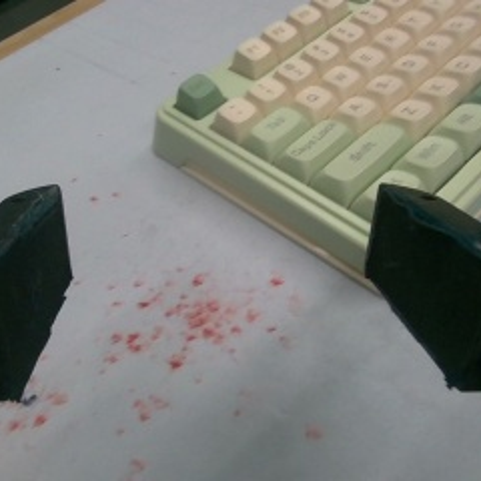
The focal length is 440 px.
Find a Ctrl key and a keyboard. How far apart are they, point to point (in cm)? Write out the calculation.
Ctrl key: at (201, 97), depth ≈ 20.1 cm
Keyboard: at (415, 95), depth ≈ 18.2 cm
Difference in the image plane ≈ 9.0 cm
Depth difference = 20.1 - 18.2 = 1.9 cm
Straight-line distance = sqrt(difference in the image plane^2 + depth difference^2) = sqrt(9.0^2 + 1.9^2) = 9.2 cm
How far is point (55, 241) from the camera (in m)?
0.099
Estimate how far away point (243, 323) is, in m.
0.164
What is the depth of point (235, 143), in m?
0.191
